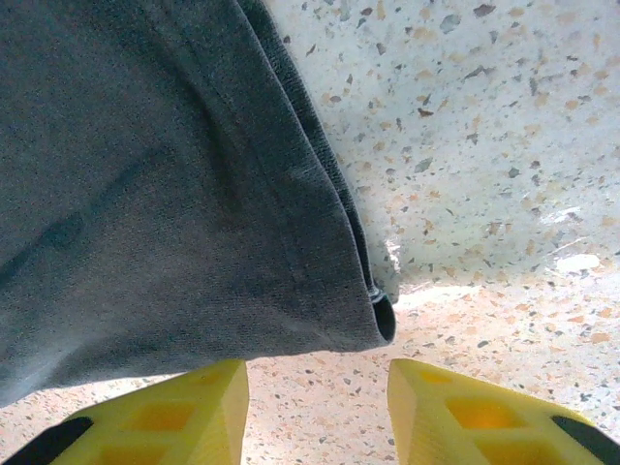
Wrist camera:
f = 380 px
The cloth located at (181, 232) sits two inches from the gripper's fingertips.
